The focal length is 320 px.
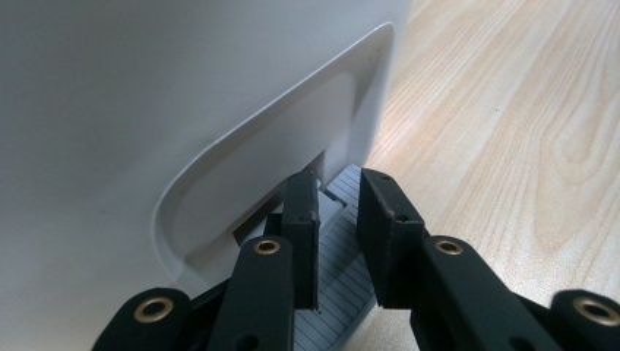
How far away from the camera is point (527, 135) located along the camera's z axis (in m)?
0.150

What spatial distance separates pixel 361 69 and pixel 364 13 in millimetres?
26

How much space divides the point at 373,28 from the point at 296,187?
0.142 ft

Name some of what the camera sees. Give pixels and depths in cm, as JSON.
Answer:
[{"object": "white bin", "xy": [146, 110], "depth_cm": 4.2}, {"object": "ribbed pedal", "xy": [337, 288], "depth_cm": 9.0}]

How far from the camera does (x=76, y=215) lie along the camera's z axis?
0.141 feet

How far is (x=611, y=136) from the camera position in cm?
14.7

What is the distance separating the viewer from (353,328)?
8.8cm

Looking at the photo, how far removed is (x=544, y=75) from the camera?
17.6cm

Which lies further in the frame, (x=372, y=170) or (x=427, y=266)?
(x=372, y=170)

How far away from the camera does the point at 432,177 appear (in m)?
0.138

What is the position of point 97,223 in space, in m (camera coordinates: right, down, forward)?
(-0.031, 0.007, 0.046)

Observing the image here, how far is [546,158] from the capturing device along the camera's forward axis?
0.464ft

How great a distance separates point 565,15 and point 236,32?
0.859 feet

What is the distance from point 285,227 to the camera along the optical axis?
72 mm

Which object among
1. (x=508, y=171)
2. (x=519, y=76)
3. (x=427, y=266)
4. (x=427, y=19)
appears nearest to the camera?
(x=427, y=266)

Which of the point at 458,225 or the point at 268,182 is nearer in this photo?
the point at 268,182

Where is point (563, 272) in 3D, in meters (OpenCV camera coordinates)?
(0.090, 0.035, 0.111)

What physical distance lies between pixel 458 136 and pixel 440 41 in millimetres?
83
